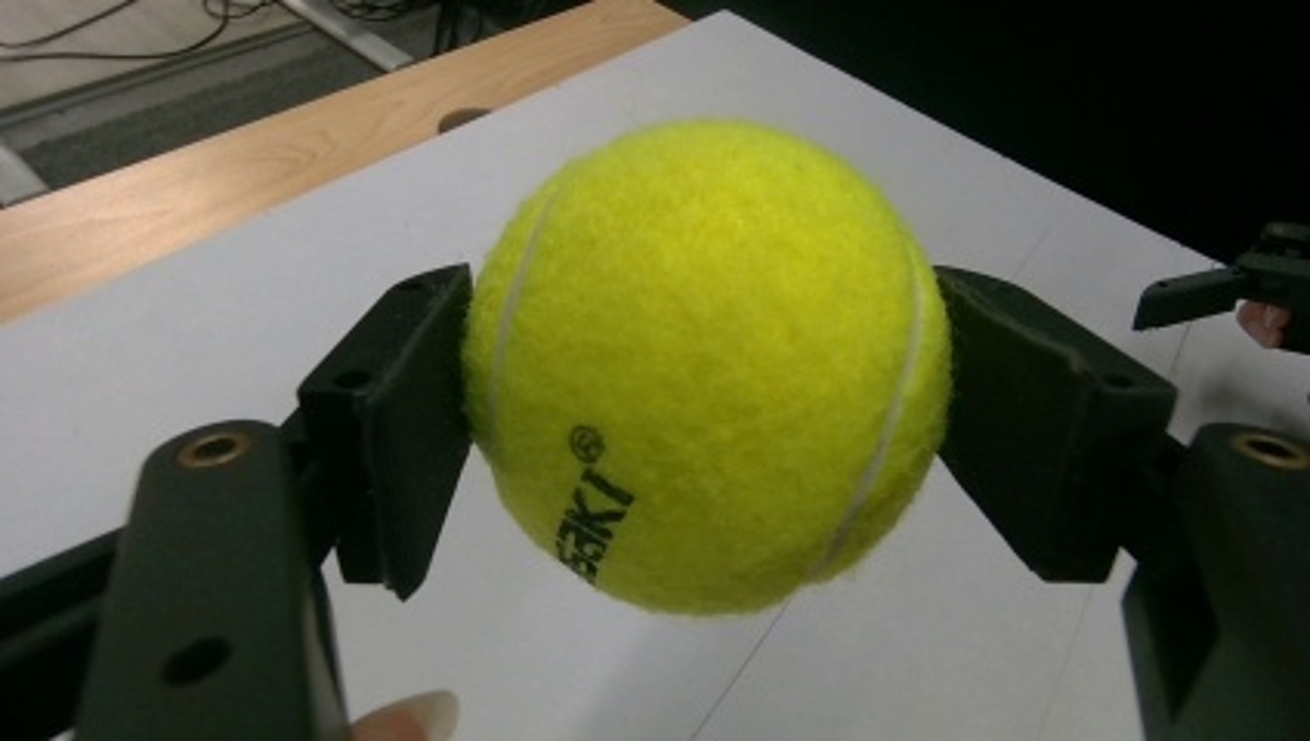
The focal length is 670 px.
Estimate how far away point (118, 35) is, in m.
1.60
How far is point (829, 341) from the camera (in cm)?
6.3
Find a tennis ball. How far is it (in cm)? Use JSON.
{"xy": [705, 347], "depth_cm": 6.1}
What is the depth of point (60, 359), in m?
0.26
